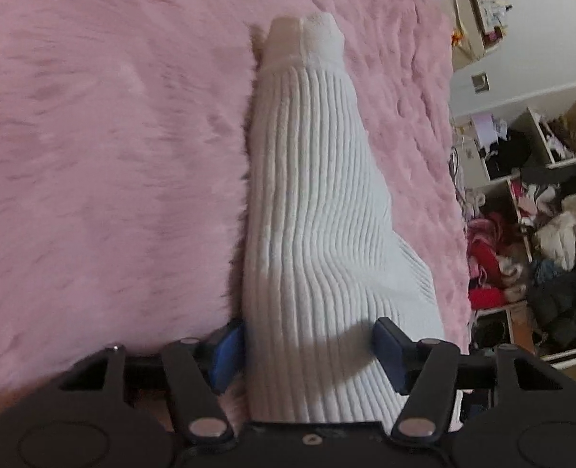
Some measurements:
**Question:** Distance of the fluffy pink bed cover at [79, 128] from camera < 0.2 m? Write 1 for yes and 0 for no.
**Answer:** 1

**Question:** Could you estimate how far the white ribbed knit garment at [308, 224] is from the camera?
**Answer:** About 0.155 m.

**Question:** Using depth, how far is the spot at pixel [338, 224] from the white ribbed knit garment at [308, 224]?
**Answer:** About 0.017 m.

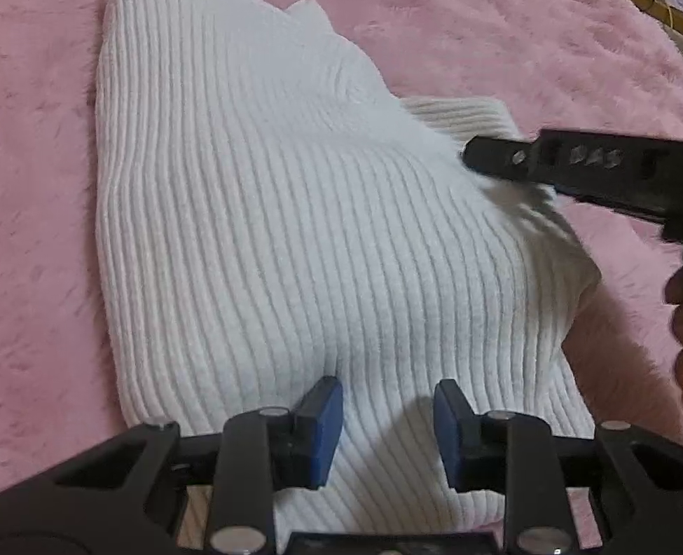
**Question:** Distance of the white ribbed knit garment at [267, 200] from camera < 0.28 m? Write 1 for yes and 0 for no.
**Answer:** 1

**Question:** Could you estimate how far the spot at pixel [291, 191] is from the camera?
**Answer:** About 0.161 m.

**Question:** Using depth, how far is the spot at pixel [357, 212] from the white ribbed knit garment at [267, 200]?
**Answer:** About 0.028 m.

